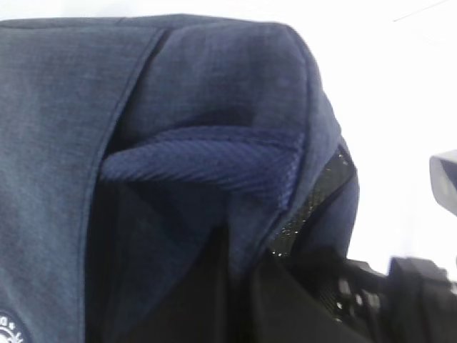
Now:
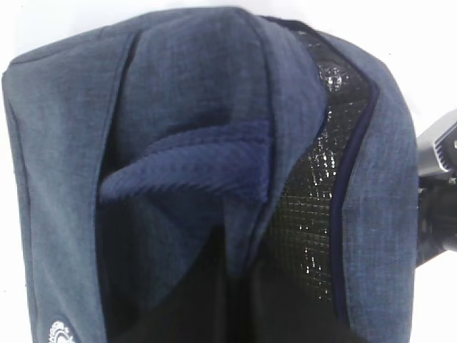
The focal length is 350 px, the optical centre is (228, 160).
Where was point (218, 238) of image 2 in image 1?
on the gripper
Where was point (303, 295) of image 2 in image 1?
on the gripper
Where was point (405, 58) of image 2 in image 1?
[332, 70]
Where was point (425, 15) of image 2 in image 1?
[351, 31]
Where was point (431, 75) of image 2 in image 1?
[356, 88]
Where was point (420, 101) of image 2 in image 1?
[346, 112]
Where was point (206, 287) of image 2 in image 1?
on the gripper
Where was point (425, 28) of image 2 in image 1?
[351, 44]
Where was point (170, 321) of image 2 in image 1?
on the gripper
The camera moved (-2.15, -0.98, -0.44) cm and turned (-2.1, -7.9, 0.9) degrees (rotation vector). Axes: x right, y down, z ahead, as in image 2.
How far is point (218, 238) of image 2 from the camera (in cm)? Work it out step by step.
Match in image 1: it moves with the camera, so can't triangulate
Depth by eye: about 10.6 cm
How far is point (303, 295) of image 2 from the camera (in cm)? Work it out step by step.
Match in image 1: it moves with the camera, so can't triangulate
Depth by eye: about 7.8 cm
